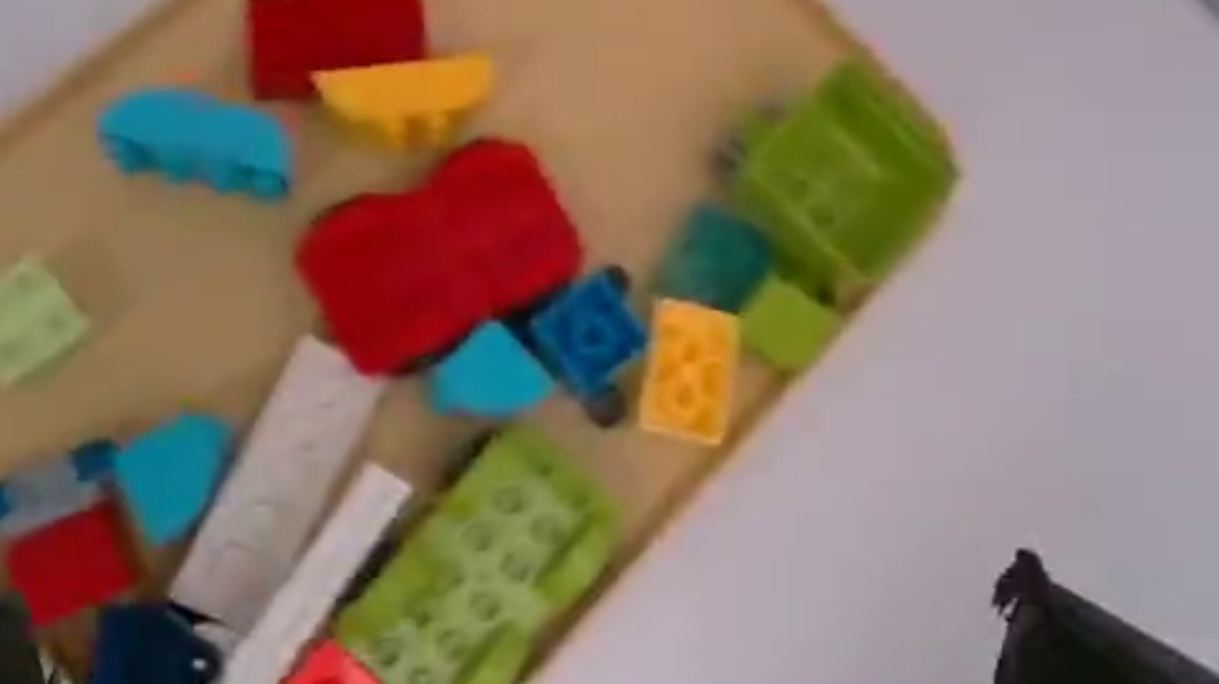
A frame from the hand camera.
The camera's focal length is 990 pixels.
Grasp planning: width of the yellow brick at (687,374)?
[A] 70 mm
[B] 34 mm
B
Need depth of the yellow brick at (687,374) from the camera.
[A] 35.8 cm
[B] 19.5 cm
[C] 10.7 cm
A
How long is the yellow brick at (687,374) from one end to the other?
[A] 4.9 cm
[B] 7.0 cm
A
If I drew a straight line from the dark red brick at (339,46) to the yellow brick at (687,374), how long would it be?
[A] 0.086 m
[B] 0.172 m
B
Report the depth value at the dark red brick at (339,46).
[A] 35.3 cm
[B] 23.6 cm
A
